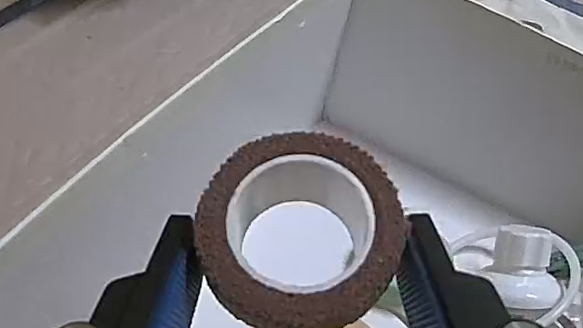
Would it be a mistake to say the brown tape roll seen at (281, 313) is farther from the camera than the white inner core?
yes
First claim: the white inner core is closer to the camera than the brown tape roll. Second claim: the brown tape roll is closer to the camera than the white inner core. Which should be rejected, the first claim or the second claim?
the first claim
